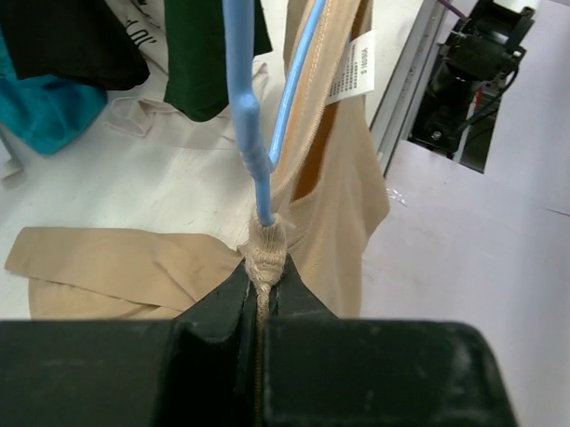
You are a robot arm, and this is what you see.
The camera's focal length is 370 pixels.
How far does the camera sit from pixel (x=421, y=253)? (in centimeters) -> 45.7 centimeters
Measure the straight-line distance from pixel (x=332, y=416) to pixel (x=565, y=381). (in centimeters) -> 52.5 centimeters
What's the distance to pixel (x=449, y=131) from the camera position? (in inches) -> 20.5 inches
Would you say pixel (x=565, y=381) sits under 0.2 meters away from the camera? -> no
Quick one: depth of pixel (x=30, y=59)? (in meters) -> 0.309 meters
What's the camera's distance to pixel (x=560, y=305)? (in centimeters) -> 44.5 centimeters
